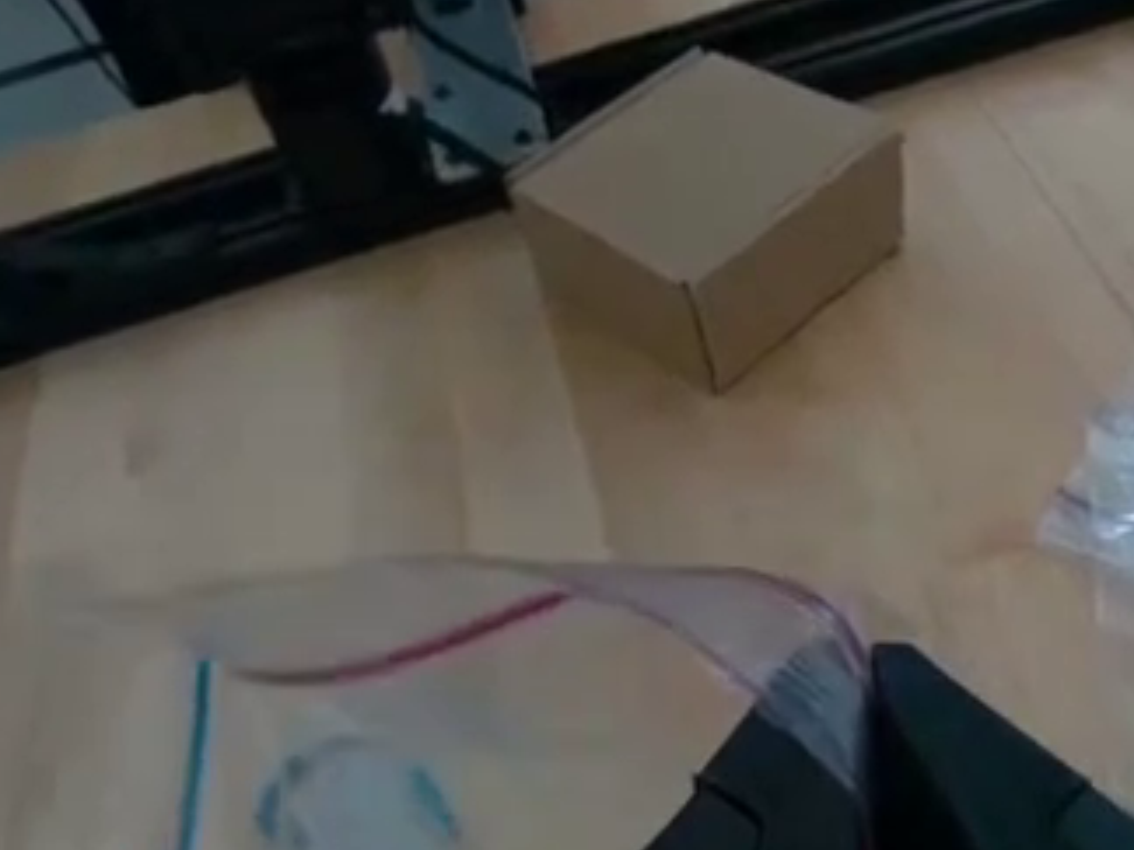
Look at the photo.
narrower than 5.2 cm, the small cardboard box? no
